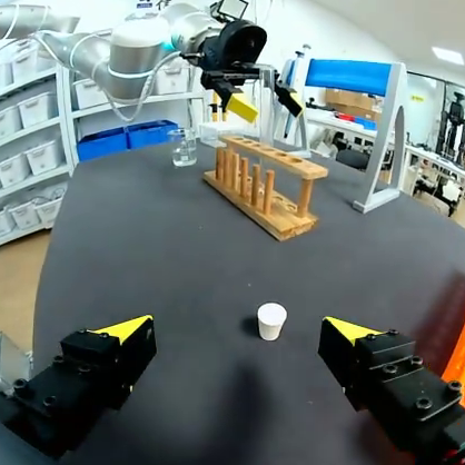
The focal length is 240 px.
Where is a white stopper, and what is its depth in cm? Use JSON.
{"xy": [269, 319], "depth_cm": 15.9}
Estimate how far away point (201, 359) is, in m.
0.158
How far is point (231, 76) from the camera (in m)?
0.282
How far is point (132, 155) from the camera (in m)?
0.657
